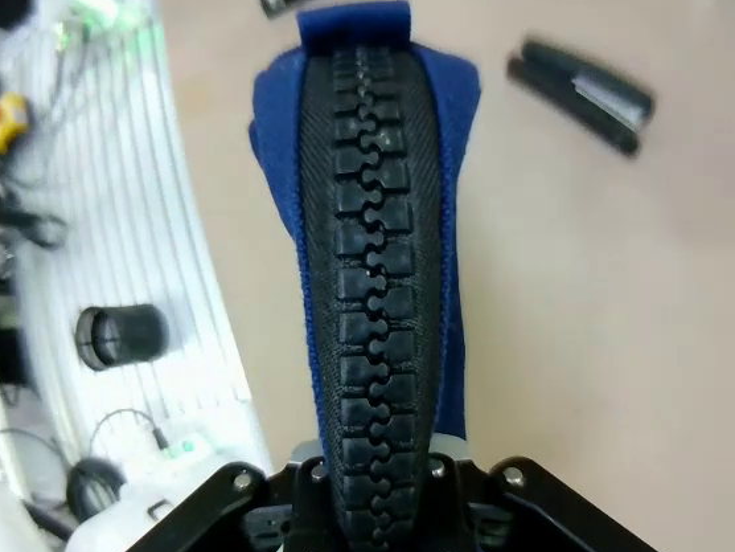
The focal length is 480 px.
<question>Estimate the camera's range to the spot at pixel (505, 234). (in centimetres)</question>
<answer>approximately 36.0cm</answer>
<question>Estimate how far from the lens the spot at pixel (410, 216) is. (in centimetres)</question>
<answer>approximately 8.4cm</answer>
<question>the spot at pixel (376, 257) further than 20cm from cam
Write 1 for yes and 0 for no.</question>
<answer>0</answer>
<question>How far back from the lens is the spot at pixel (50, 432)? (in centimetres)</question>
<answer>approximately 65.3cm</answer>
<question>Is the spot at pixel (128, 384) at less than 150cm from the camera? Write 1 for yes and 0 for no.</question>
<answer>1</answer>
<question>What's the length of the vector from the spot at pixel (460, 232) to the spot at pixel (376, 257)? (in centimetres)</question>
<answer>approximately 29.5cm</answer>
<question>Could you estimate how far the spot at pixel (177, 473) is from the camera? (in centimetres)</question>
<answer>approximately 48.3cm</answer>
<question>How far is the spot at pixel (128, 384) to the spot at pixel (50, 432)? (in centimetres)</question>
<answer>approximately 22.0cm</answer>
